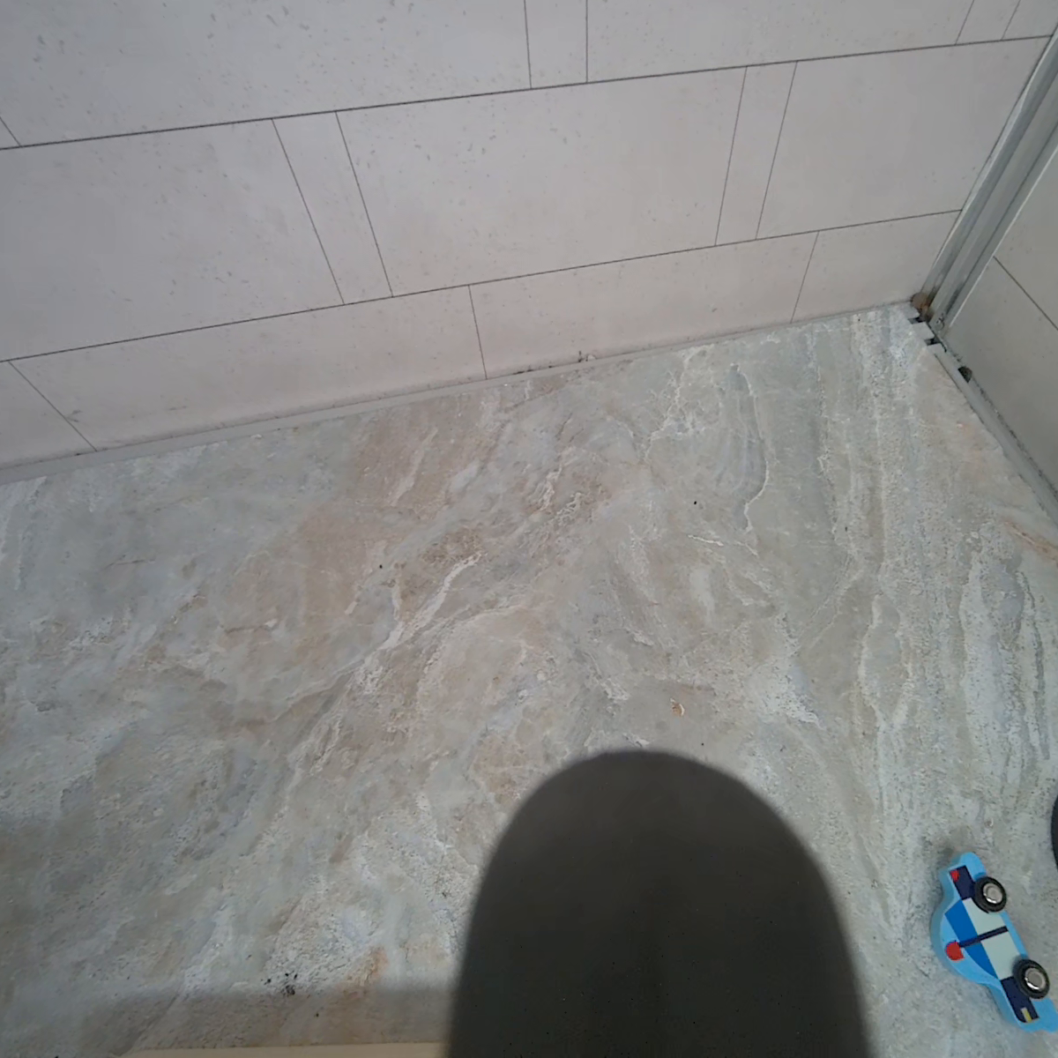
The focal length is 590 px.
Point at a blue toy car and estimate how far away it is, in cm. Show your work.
Pixel: (978, 942)
Opposite edges: (955, 970), (1018, 938)
Apparent span = sqrt((1018 - 955)**2 + (970 - 938)**2) = 71 px
Real span ~ 3.9 cm
Distance from the camera = focal length * real span / apparent span = 590 * 3.9 / 71 = 32.4 cm
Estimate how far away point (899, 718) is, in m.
0.400
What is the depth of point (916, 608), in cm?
43.8
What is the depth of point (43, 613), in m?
0.416
